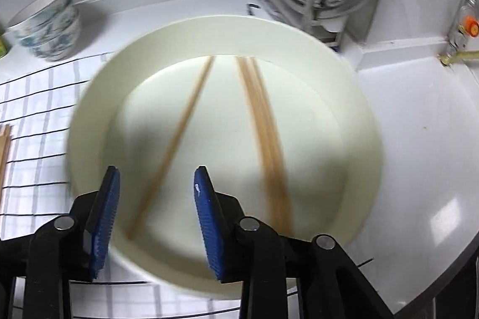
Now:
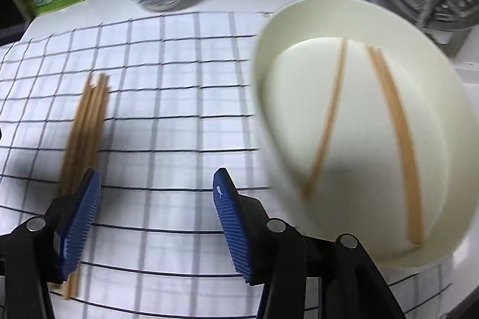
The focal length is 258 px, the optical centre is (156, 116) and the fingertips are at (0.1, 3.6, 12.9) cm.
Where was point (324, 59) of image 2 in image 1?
[182, 82]
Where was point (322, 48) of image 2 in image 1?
[185, 71]
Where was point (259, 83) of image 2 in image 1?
[110, 118]
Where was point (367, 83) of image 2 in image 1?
[229, 97]
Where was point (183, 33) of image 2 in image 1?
[66, 80]
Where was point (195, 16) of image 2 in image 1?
[75, 63]
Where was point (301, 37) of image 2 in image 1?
[158, 66]
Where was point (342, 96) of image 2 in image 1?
[195, 116]
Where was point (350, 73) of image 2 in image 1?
[210, 91]
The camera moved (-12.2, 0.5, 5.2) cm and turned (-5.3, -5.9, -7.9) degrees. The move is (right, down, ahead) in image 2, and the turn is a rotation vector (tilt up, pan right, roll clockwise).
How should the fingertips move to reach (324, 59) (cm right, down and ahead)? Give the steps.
Match in image 1: (182, 82)
Lens distortion: too large to triangulate
Depth by eye ≈ 24.3 cm
Right of the camera ≈ 19.2 cm
Down from the camera ≈ -6.5 cm
Offset = (right, down, depth) - fingertips = (19.2, -6.5, 24.3) - (0.1, 3.6, 12.9) = (19.1, -10.1, 11.4) cm
Between the fingers? no
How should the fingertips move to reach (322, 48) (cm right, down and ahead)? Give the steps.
Match in image 1: (185, 71)
Lens distortion: too large to triangulate
Depth by eye ≈ 25.2 cm
Right of the camera ≈ 19.8 cm
Down from the camera ≈ -8.1 cm
Offset = (right, down, depth) - fingertips = (19.8, -8.1, 25.2) - (0.1, 3.6, 12.9) = (19.7, -11.7, 12.3) cm
Between the fingers? no
